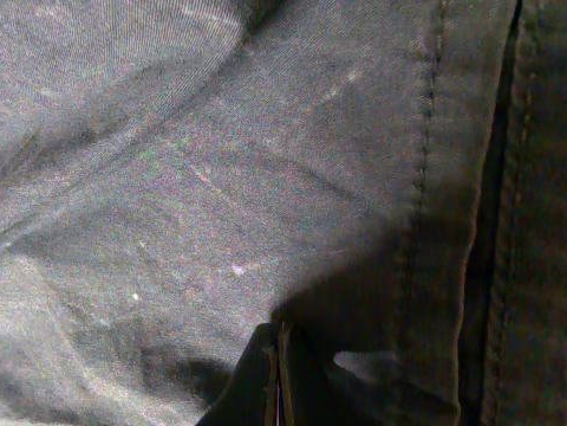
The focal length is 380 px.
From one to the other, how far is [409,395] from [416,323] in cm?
1.6

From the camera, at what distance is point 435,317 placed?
78 mm

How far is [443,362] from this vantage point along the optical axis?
78mm

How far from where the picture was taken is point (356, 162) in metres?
0.080

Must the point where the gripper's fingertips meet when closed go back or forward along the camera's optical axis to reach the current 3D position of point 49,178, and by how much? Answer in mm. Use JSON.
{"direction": "forward", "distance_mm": 20}

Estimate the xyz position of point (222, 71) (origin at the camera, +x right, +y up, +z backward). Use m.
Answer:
(-0.014, 0.032, -0.088)

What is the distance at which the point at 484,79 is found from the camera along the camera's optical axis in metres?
0.069

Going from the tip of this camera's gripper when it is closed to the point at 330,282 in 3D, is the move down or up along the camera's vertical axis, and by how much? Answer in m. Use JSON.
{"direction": "up", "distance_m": 0.019}

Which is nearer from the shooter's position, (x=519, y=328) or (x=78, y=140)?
(x=519, y=328)

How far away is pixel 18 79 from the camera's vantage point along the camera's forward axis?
0.116 meters

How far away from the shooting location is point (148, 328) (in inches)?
4.35

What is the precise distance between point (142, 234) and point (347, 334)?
61 mm

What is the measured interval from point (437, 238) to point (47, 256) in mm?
114

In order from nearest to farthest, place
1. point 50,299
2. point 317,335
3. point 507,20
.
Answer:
point 507,20
point 317,335
point 50,299

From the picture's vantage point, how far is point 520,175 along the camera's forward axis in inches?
2.72

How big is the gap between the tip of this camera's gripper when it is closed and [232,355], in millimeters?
13

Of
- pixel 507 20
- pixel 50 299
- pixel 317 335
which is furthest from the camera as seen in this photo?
pixel 50 299

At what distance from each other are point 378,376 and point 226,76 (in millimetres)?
75

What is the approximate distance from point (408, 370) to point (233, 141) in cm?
6.3

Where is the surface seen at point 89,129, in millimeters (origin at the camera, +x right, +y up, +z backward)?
(-55, 24, -107)

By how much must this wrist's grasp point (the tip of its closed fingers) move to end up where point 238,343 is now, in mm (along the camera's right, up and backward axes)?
(-10, 0, -5)

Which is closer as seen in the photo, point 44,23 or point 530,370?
point 530,370

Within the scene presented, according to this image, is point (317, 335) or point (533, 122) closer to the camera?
point (533, 122)

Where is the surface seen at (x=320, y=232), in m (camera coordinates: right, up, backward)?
(0.008, -0.004, -0.086)

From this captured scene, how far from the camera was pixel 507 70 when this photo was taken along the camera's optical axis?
68mm

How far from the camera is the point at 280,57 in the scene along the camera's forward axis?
0.267 feet

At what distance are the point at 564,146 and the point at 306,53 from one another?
0.050m
